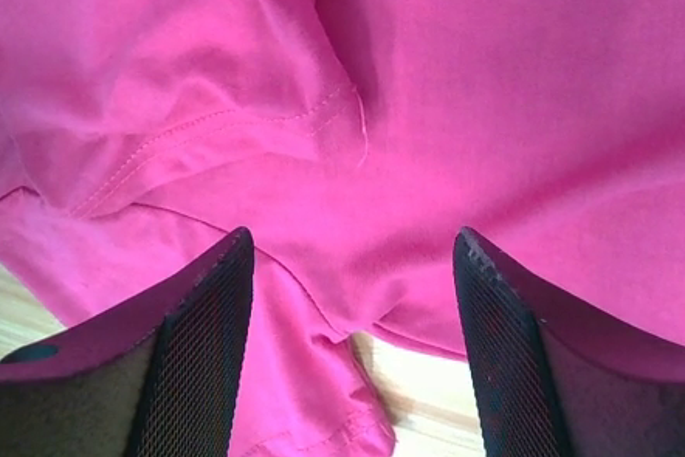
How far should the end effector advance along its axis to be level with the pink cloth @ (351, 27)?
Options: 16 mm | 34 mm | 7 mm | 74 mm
74 mm
